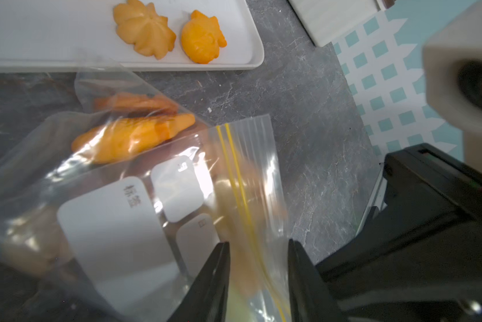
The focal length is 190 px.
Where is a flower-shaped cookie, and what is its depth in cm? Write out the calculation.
Pixel: (142, 30)
Edge pixels: (128, 43), (157, 14)
Size in the image = sqrt((157 - 128)**2 + (43 - 14)**2) = 41 px
Real size ~ 3.1 cm
Distance from the camera = focal length * real size / size in the image = 190 * 3.1 / 41 = 14.4 cm
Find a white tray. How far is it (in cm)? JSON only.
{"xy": [36, 22], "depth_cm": 10.8}
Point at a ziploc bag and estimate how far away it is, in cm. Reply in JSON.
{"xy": [131, 223], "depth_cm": 8.6}
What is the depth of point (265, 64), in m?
0.267
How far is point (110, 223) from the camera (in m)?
0.083
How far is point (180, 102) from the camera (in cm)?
16.0
